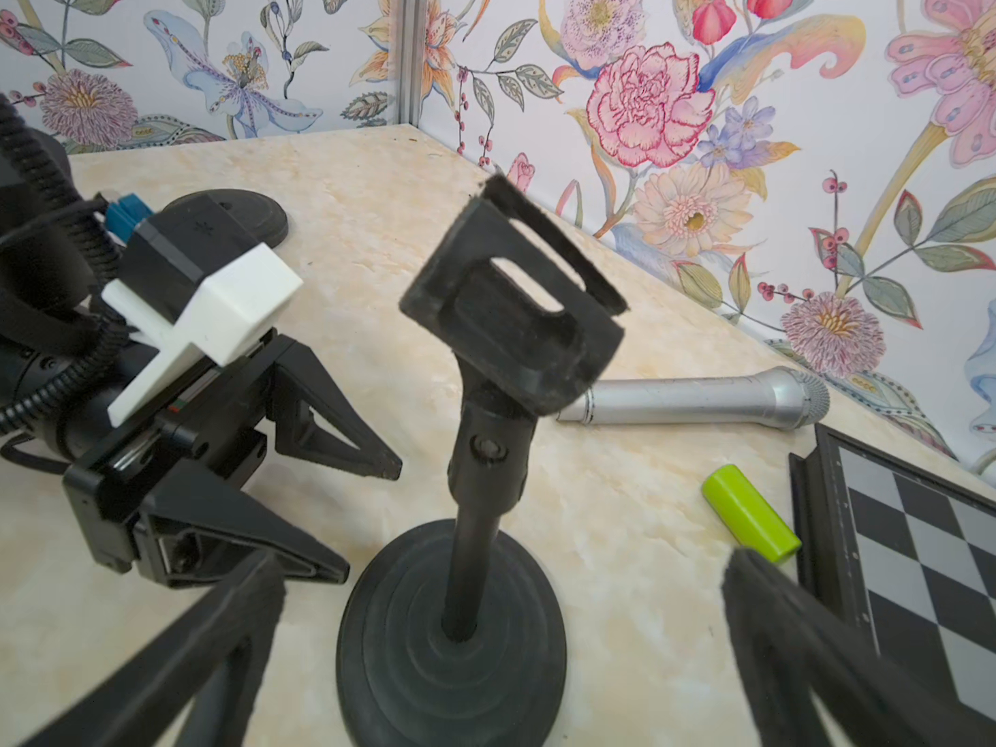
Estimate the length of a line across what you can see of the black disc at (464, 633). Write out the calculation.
Actual span ≈ 10.8 cm
Edge pixels: (340, 633), (564, 633)
Span in pixels = 564 - 340 = 224 px
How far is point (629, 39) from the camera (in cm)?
53.6
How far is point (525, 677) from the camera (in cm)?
20.9
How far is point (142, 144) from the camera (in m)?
0.611
